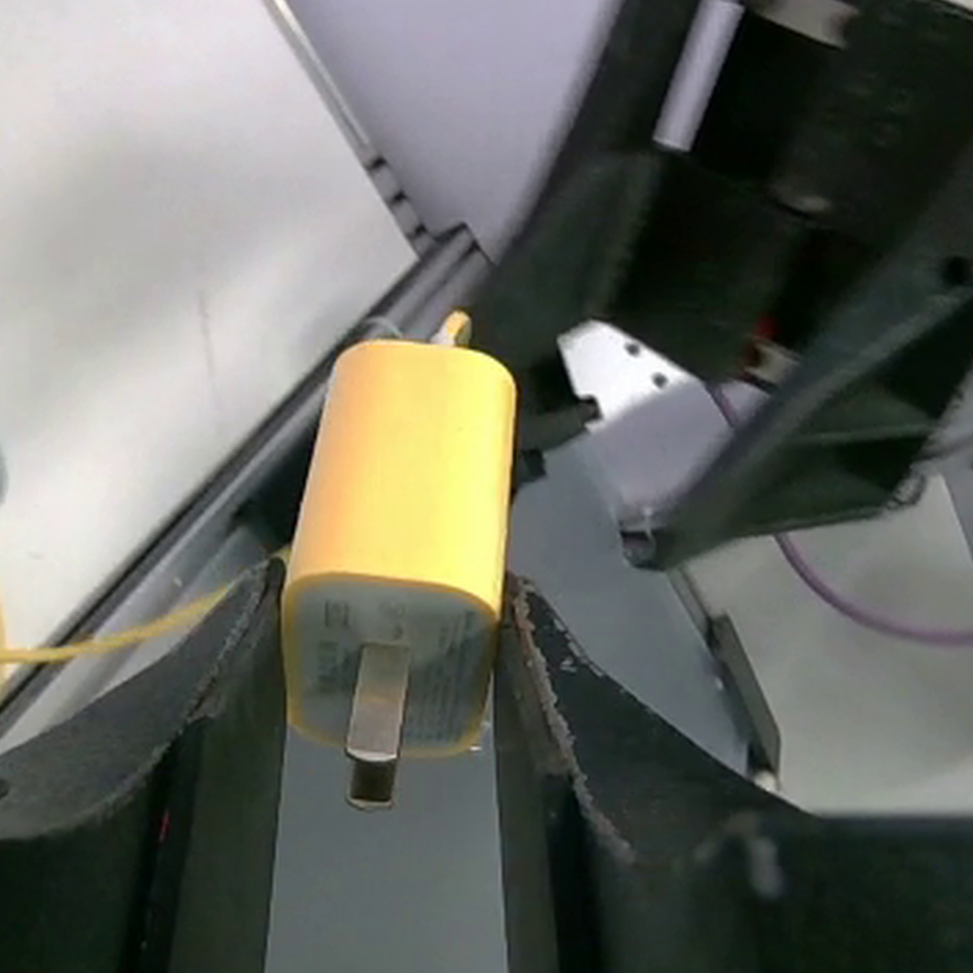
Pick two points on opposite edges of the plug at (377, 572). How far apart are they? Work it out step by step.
Physical size ≈ 2.6 cm
Edge pixels: (287, 565), (502, 582)
Apparent size = √((502 − 287)² + (582 − 565)²) = 216 px
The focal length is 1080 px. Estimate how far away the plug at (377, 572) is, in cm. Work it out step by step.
Distance = focal length × physical size / apparent size = 1080 × 2.6 / 216 = 13.0 cm
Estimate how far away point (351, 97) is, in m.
0.829
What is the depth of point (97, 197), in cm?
53.9
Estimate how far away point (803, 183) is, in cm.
24.7
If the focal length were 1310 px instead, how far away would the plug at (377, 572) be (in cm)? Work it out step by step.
Distance = focal length × physical size / apparent size = 1310 × 2.6 / 216 = 15.8 cm
